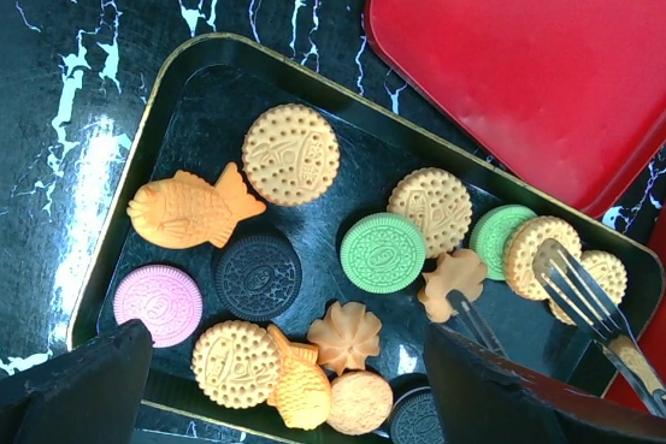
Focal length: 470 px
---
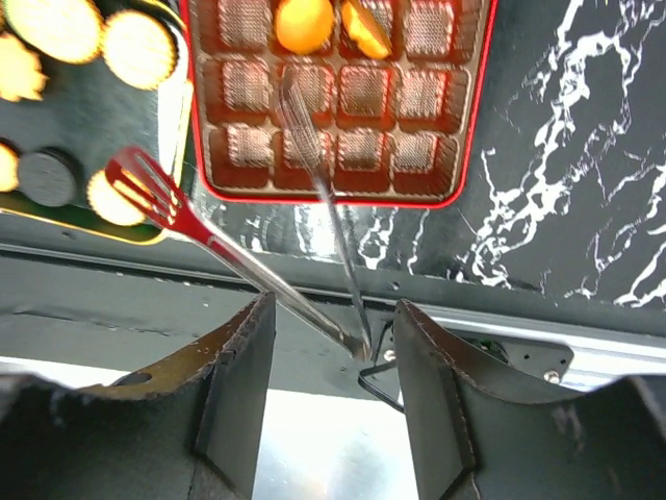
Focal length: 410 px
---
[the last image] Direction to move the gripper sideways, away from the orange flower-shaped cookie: right.
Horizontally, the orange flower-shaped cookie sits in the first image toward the right.
